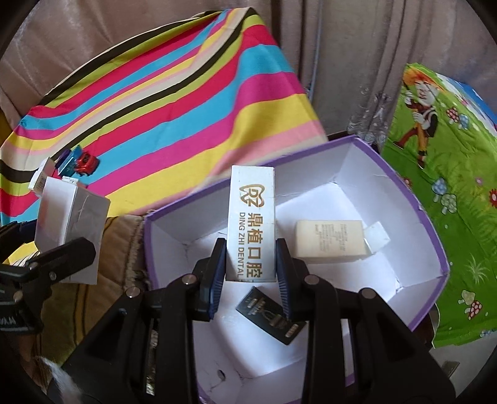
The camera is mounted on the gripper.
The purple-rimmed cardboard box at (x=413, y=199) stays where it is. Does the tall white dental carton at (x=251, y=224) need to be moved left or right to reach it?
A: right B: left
A
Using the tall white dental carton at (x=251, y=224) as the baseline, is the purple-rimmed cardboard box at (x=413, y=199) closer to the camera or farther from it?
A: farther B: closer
A
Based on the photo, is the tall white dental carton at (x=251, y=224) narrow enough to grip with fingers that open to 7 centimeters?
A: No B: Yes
B
